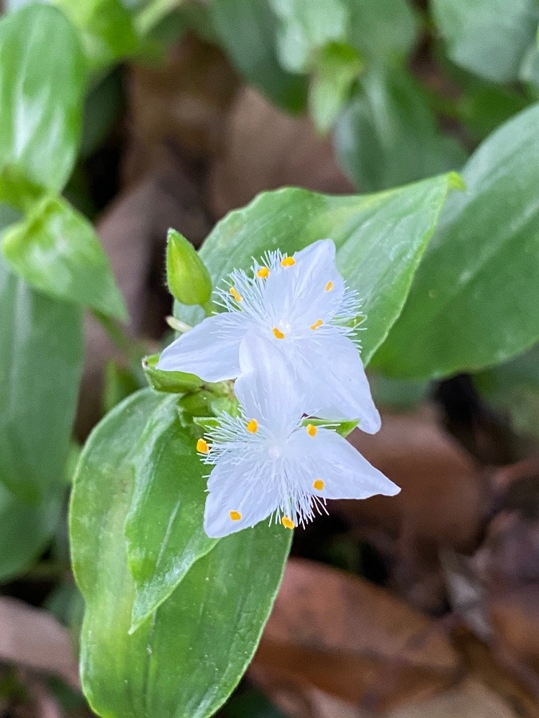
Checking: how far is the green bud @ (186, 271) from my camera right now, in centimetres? 8.8 centimetres
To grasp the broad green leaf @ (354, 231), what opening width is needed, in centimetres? 1.4 centimetres
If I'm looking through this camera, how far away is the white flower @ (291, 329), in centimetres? 8.7 centimetres
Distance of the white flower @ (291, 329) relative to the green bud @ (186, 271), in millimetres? 9 millimetres
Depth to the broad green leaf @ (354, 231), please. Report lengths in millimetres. 97 millimetres
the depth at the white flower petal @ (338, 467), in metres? 0.083 metres
